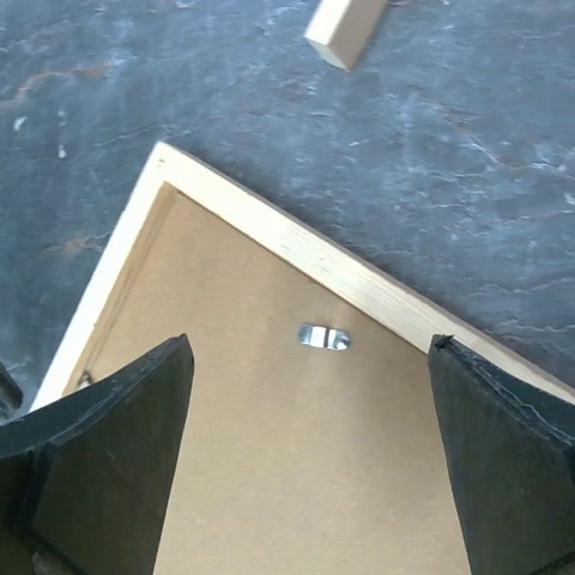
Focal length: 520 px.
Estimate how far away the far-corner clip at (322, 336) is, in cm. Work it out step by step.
Real span: about 2.1 cm
Edge pixels: (299, 333), (350, 341)
Span in pixels = sqrt((350 - 299)^2 + (341 - 333)^2) = 52 px
Depth = focal length * real span / span in pixels = 520 * 2.1 / 52 = 21.0 cm
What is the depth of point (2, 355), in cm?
30.8
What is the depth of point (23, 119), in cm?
31.6
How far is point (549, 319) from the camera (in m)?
0.18
